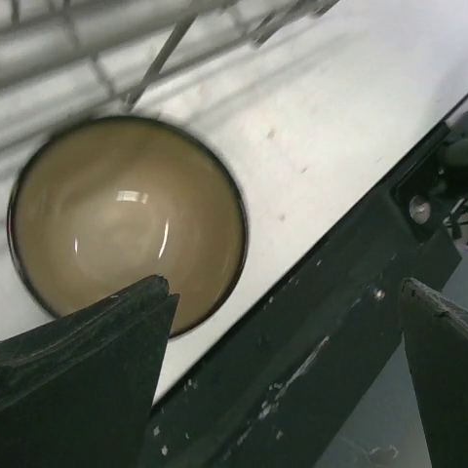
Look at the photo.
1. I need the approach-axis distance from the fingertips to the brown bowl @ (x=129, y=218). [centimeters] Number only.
9.7
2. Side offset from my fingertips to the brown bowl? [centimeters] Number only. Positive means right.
-10.3
